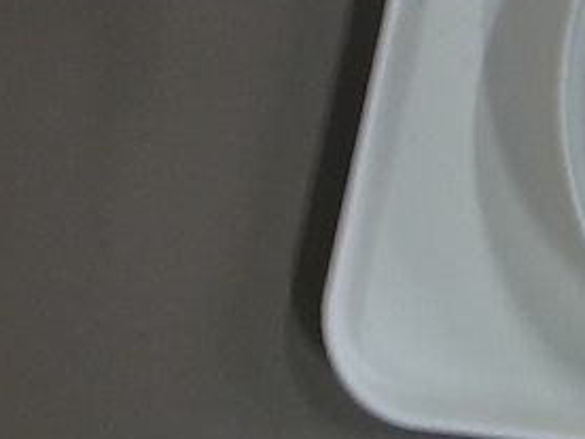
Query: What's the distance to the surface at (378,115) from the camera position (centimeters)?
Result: Approx. 27.9 cm
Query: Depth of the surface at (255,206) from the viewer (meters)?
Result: Approx. 0.279 m
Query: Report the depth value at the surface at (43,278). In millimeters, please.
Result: Approx. 269 mm
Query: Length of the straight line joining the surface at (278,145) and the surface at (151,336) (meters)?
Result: Approx. 0.061 m
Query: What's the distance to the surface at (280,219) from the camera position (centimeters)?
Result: Approx. 28.1 cm
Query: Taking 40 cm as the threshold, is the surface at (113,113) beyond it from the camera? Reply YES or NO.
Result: NO
